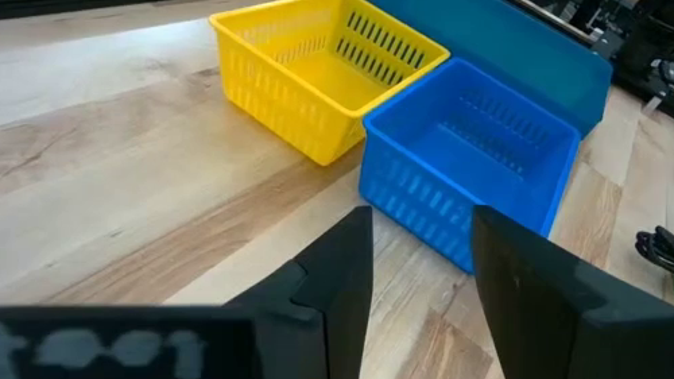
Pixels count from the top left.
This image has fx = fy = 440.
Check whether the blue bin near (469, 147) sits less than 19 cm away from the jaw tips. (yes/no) no
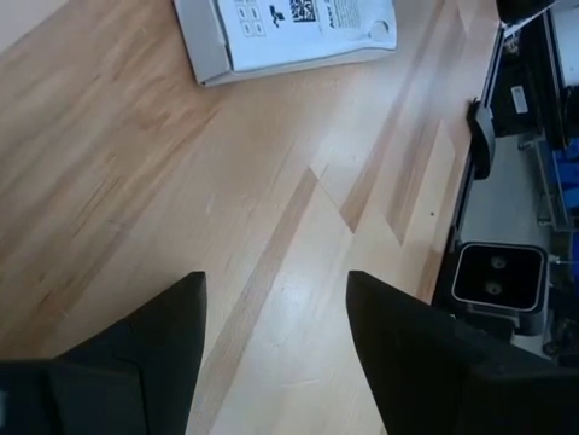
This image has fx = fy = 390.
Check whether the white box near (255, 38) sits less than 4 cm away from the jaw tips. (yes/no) no
